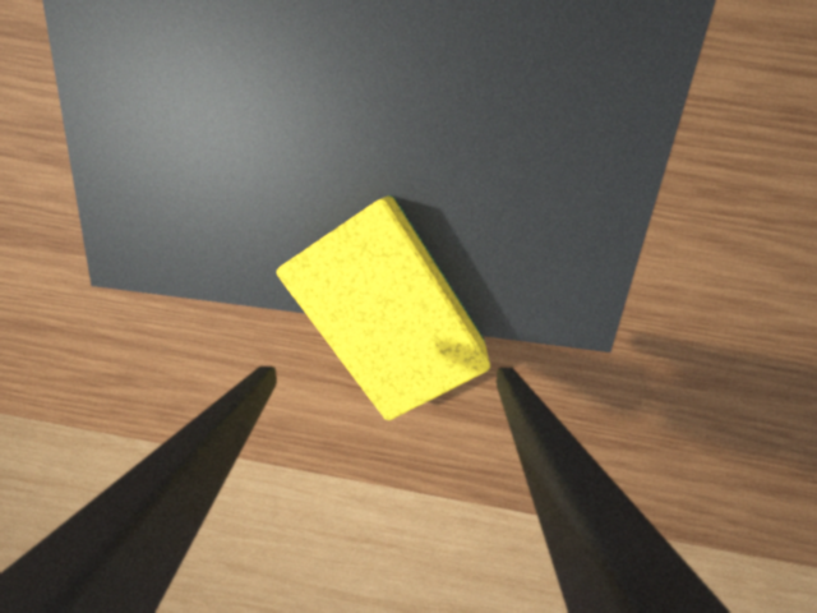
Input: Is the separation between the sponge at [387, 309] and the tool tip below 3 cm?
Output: nope
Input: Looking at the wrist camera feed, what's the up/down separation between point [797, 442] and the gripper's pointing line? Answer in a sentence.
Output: Jog 10.0 cm down.
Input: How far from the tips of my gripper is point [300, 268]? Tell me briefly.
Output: Looks like 9.6 cm.
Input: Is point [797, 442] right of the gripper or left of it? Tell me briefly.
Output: Confirmed: right.
